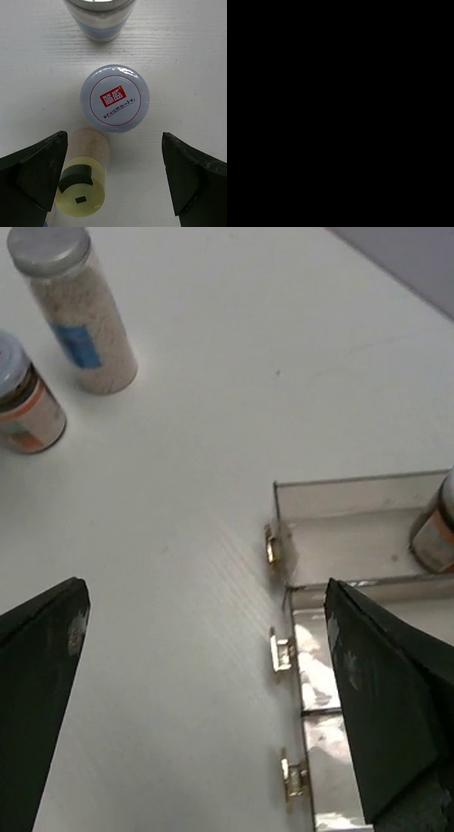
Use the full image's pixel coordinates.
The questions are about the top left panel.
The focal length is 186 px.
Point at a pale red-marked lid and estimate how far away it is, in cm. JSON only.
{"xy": [114, 98], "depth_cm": 16.1}
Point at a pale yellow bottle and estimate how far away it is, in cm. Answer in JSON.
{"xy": [82, 189], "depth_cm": 16.6}
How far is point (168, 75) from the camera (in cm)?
25.7
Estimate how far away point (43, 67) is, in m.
0.24
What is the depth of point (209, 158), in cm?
9.1
